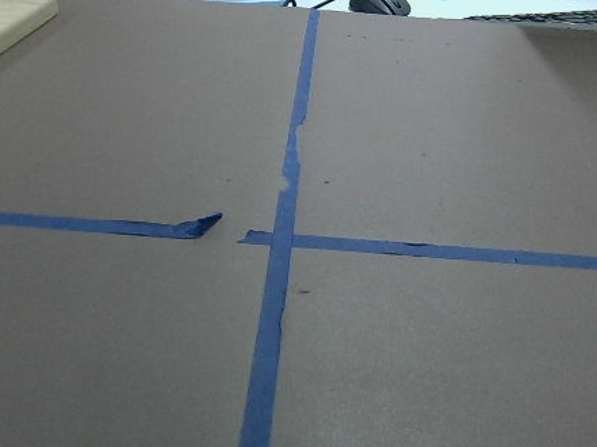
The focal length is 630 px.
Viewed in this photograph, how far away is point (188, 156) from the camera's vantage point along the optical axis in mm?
370

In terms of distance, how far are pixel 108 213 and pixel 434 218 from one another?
0.168m

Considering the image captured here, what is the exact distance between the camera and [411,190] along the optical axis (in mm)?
353

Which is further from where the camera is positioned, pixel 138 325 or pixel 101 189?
pixel 101 189

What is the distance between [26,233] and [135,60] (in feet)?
0.766

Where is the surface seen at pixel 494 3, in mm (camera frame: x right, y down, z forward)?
(342, -385, 1084)

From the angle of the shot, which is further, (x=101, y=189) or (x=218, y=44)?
(x=218, y=44)

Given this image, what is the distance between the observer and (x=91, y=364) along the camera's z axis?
0.236 m

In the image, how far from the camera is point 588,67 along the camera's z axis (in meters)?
0.543

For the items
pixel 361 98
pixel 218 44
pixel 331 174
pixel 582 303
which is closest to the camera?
pixel 582 303

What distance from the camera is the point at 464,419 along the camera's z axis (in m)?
0.225

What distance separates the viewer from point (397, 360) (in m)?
0.246

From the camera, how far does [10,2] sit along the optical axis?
536mm

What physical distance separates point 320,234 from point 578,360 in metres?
0.128

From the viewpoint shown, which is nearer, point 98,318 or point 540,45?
point 98,318

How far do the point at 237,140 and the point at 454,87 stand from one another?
0.194m

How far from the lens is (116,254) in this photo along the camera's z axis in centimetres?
29.0

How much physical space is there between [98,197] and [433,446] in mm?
208

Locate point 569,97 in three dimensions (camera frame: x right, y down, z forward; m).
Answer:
(0.211, -0.099, 0.484)

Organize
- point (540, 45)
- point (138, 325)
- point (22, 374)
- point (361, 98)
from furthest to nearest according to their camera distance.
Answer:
point (540, 45), point (361, 98), point (138, 325), point (22, 374)

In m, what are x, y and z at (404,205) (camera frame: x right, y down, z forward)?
(0.057, -0.010, 0.339)

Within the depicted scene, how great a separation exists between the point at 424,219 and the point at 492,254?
0.041 m

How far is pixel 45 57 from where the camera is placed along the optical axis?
1.585 ft
